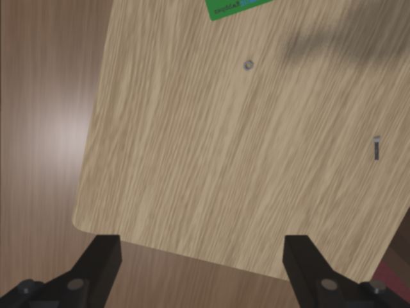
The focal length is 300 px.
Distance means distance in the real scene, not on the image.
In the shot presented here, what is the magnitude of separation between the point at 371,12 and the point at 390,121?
13.4 cm

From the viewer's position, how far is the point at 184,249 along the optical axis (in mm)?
436

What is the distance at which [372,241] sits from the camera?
44.0 cm

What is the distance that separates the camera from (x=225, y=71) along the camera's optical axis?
14.43 inches

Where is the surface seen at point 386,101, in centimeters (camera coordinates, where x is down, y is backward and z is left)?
(-6.5, -38.1, -22.8)

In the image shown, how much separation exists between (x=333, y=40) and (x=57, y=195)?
401 mm

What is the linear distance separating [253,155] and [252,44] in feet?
0.45

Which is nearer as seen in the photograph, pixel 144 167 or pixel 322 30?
pixel 322 30

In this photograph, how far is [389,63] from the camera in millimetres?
368

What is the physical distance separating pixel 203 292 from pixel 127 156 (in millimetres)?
238

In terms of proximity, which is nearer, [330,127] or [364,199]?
[330,127]

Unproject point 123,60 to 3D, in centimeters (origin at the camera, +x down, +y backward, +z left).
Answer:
(-11.0, -36.0, 9.7)

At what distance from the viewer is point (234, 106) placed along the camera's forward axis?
379 mm

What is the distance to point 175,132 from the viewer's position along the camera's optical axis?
1.268ft

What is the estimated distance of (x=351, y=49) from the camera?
0.36 meters

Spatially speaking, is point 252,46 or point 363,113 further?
point 363,113

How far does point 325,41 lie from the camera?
1.178ft
